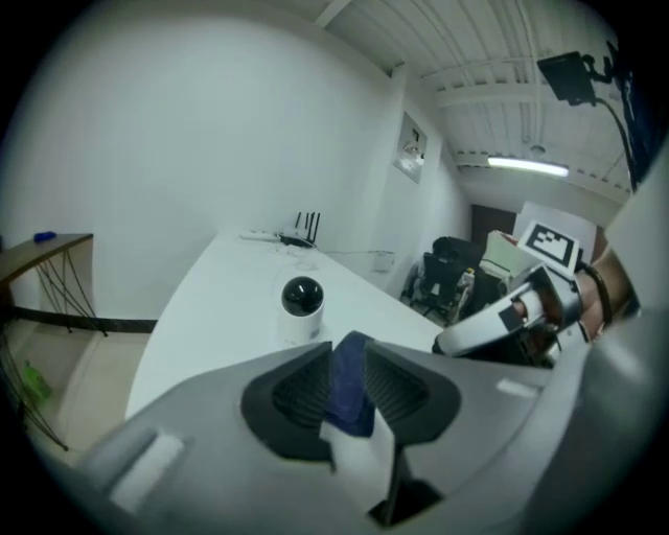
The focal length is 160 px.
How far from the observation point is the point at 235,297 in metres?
0.305

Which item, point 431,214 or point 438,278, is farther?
point 431,214

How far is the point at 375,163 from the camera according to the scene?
47.40 inches

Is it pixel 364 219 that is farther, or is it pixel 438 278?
pixel 438 278

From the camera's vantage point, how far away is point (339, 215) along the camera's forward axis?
1.279 m

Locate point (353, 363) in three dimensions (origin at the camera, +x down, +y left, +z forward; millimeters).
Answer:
(130, -18, 188)

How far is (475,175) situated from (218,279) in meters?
4.056

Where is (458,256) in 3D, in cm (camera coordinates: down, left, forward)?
(-9.3, -123.2, 141.8)

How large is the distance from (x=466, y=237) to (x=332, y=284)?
5.123 meters

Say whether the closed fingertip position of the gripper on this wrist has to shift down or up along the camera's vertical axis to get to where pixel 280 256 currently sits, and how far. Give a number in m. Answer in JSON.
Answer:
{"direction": "up", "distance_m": 0.092}

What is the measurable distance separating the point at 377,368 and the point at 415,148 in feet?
5.810

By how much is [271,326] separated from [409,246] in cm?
170.1

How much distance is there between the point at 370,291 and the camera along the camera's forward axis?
0.517m

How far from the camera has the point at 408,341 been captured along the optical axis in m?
0.297

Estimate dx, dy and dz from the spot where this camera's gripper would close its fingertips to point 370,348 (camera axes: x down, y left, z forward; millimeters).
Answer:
(1, -12, -15)

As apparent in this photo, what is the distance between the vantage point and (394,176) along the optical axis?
118.6 cm

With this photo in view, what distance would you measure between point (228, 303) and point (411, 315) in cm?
45.2

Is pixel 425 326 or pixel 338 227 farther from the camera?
pixel 338 227

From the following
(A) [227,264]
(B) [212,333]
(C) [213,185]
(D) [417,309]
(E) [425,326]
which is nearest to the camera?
(B) [212,333]

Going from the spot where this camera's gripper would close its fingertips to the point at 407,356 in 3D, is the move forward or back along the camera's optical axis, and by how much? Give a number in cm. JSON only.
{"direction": "back", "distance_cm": 4.0}

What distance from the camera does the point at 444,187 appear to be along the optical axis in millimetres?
2175

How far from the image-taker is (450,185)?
2285 mm

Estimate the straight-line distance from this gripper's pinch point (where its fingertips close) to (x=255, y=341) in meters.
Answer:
0.187

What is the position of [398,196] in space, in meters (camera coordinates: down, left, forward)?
(-0.617, -0.524, 1.300)

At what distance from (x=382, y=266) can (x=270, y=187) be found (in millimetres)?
1160

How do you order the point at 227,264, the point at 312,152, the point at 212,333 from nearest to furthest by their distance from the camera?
the point at 212,333 → the point at 227,264 → the point at 312,152

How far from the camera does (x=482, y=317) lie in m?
0.104
